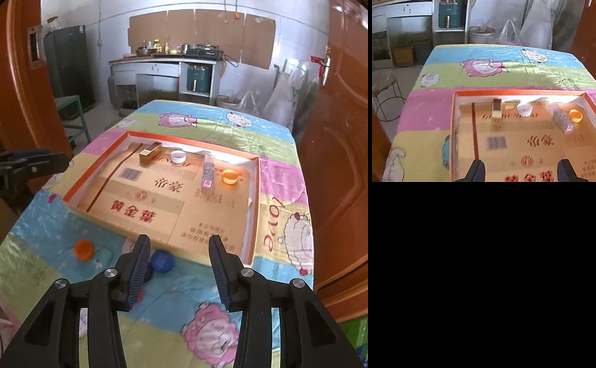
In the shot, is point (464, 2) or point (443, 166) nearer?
point (443, 166)

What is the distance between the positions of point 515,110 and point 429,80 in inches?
9.06

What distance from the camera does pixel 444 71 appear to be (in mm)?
477

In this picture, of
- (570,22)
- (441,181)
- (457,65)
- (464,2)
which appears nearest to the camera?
(441,181)

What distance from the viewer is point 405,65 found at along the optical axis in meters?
1.782

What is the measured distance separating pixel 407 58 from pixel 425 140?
5.513 feet

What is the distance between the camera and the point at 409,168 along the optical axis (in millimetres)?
241

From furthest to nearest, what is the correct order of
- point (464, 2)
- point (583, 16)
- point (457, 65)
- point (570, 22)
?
point (464, 2) → point (570, 22) → point (583, 16) → point (457, 65)

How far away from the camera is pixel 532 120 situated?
1.076ft

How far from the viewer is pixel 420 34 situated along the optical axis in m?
1.808

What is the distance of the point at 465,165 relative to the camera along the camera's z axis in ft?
0.803

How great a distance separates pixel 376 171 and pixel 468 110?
210mm

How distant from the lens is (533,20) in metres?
1.429

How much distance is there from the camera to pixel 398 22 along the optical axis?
1691 mm

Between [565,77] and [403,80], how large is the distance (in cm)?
152.1

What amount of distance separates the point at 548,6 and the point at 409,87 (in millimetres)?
1364

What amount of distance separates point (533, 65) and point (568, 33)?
1180 mm

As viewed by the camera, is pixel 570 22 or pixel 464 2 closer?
pixel 570 22

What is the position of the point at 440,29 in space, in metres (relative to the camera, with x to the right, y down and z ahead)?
(-0.454, -0.614, 1.649)

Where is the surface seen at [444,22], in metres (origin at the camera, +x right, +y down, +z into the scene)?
(-0.414, -0.674, 1.636)

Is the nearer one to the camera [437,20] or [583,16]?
[583,16]

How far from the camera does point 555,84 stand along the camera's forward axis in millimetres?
447

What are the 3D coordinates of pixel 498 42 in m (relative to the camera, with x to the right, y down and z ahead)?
(0.105, -0.377, 1.351)
